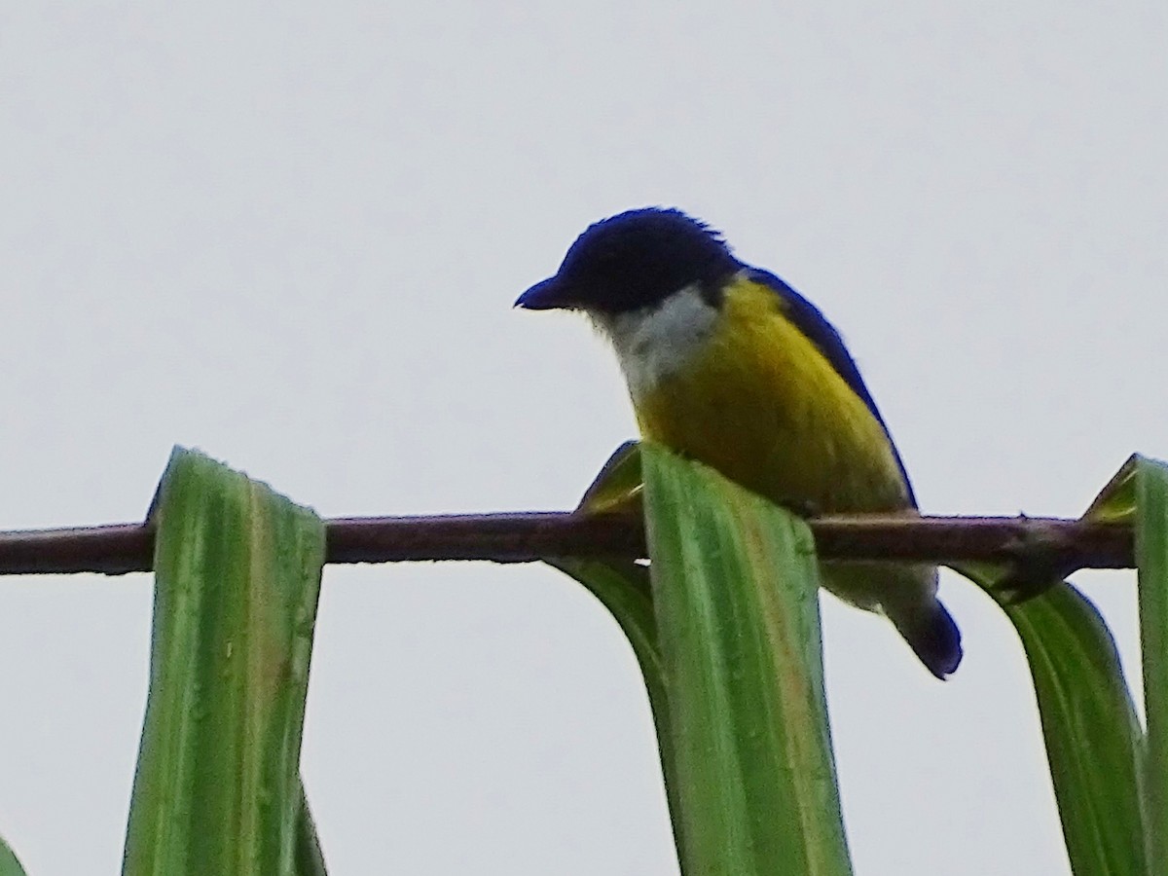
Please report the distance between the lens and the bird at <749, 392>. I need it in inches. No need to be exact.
13 inches.

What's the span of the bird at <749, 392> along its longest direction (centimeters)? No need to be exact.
8 centimeters.

